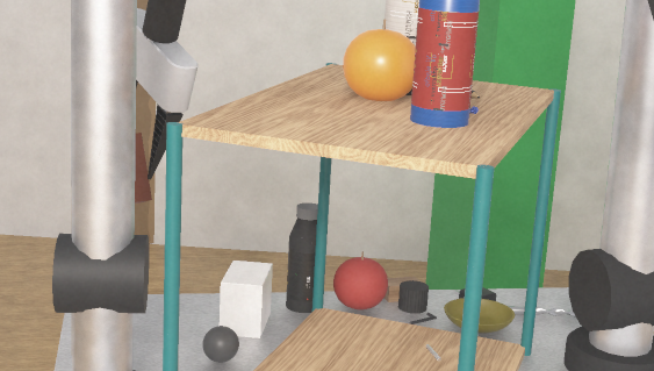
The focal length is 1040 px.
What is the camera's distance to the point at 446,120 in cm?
90.6

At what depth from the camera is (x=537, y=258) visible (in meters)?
1.18

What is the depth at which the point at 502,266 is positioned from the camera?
2.71 meters

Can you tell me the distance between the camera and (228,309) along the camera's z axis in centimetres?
121.3

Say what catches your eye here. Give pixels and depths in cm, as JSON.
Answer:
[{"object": "box", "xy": [246, 298], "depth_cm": 120.7}, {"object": "bowl", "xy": [489, 314], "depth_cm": 130.7}, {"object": "ball", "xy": [221, 344], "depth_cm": 113.2}, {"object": "bottle", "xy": [446, 35], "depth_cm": 88.6}]

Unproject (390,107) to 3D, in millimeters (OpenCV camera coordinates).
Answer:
(60, -74, 981)

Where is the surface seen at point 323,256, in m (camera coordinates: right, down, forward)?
(-0.004, 0.086, 1.270)

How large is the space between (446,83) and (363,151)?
0.424ft

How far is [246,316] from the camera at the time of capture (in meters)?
1.21

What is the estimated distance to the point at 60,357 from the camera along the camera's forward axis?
114.7cm

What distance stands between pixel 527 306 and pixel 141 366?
0.44 metres

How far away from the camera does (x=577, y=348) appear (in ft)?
3.78

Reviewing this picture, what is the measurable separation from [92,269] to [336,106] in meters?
0.27

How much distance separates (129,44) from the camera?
916 mm

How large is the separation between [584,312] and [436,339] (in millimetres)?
178
